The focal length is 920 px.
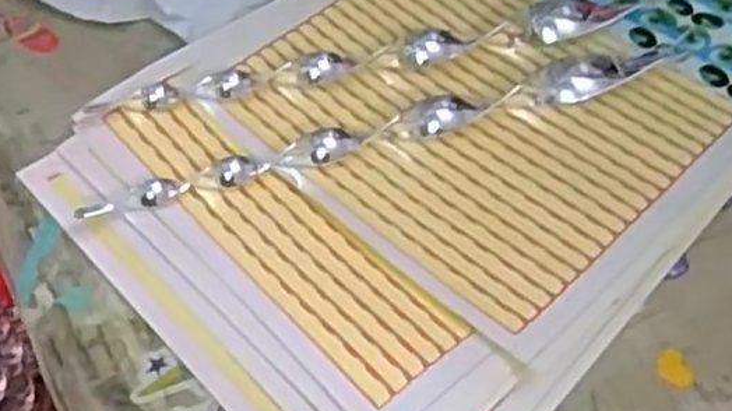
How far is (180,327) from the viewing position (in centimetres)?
36.9

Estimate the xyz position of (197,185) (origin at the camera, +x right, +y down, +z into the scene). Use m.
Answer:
(-0.074, -0.009, 0.398)

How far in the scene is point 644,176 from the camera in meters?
0.420

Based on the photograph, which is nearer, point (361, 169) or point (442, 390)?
point (442, 390)

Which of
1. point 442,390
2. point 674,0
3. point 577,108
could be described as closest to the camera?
point 442,390

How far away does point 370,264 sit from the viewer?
1.263ft

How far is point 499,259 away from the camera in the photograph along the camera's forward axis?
1.267 ft

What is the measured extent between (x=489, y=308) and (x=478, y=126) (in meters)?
0.100

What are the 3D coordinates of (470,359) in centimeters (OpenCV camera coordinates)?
(4.0, 6.0, 35.6)

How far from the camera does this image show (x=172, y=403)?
0.351m

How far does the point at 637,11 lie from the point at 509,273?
0.189 m

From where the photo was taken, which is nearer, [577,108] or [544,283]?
[544,283]

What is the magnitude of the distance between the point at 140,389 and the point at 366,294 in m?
0.098

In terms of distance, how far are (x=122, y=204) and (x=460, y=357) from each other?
0.518ft

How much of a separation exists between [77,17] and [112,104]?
0.267 ft

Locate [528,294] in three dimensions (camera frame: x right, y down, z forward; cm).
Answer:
(6.6, 3.6, 37.5)

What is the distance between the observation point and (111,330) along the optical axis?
1.205ft

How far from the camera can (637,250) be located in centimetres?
39.4

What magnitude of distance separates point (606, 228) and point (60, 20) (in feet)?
0.971

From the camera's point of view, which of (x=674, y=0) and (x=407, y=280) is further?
(x=674, y=0)

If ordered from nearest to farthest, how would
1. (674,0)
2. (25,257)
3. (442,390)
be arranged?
1. (442,390)
2. (25,257)
3. (674,0)

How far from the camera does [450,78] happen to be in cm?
46.2

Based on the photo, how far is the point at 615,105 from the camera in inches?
17.61
